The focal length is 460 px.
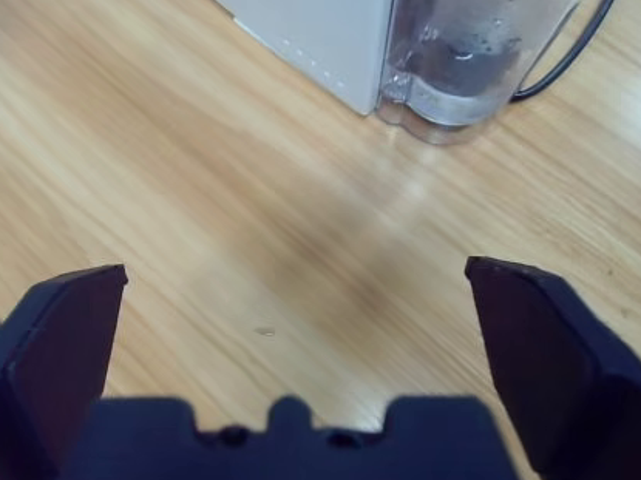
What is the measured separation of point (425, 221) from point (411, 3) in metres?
0.127

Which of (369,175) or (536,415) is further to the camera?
(369,175)

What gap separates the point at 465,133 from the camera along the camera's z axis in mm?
303

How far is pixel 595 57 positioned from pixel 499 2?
6.85 inches

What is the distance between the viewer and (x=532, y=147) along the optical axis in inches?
12.48

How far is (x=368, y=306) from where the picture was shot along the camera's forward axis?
29.1 centimetres

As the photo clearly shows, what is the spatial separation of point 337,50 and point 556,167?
0.520 feet

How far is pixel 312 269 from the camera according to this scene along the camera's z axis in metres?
0.298

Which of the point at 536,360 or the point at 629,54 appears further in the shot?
the point at 629,54

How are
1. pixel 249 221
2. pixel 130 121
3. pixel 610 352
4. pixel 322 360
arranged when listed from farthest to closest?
1. pixel 130 121
2. pixel 249 221
3. pixel 322 360
4. pixel 610 352

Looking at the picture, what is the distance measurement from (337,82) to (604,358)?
0.269m

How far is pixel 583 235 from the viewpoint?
0.300m

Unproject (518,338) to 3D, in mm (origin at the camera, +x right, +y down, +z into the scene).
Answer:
(42, 21, 100)

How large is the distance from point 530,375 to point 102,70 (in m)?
0.357

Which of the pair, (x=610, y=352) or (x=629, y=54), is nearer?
(x=610, y=352)

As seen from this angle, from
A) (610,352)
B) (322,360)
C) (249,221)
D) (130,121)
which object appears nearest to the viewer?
(610,352)

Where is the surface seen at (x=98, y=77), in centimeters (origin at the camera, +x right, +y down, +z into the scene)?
(-16.4, -12.0, 34.2)

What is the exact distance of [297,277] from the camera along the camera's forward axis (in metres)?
0.297

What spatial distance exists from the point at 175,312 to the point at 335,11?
0.199 metres

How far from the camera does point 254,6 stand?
314 mm

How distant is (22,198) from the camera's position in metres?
0.318

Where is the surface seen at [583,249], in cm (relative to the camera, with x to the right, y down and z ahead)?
(16.2, 0.7, 29.7)

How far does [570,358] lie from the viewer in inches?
3.20
